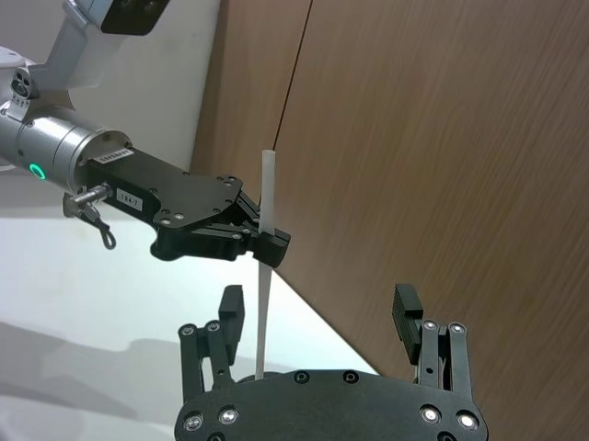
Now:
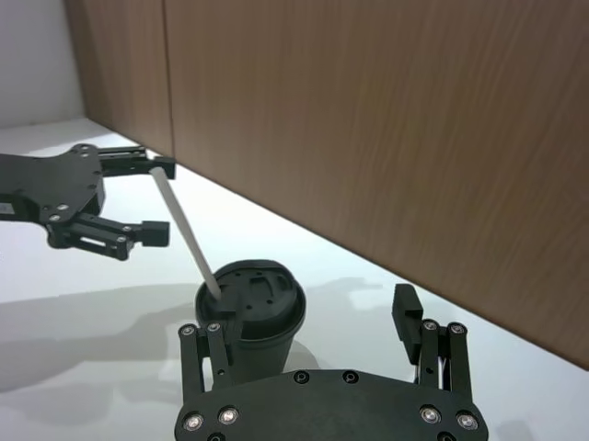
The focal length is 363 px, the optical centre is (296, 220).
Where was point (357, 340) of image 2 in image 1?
out of view
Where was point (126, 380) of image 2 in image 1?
out of view
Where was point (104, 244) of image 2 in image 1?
moved
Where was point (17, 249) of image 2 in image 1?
[77, 297]
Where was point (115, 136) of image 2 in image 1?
hidden
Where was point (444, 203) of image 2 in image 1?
[495, 368]
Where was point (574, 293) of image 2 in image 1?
out of view
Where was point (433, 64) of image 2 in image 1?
[503, 230]
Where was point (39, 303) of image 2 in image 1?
[78, 358]
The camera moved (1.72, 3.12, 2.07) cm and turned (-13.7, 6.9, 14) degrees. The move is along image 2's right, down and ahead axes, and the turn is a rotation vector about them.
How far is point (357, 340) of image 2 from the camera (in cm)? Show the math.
In image 1: out of view, so can't triangulate
Estimated depth ≈ 40.0 cm
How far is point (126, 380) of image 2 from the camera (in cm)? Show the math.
In image 1: out of view, so can't triangulate
Estimated depth ≈ 33.1 cm
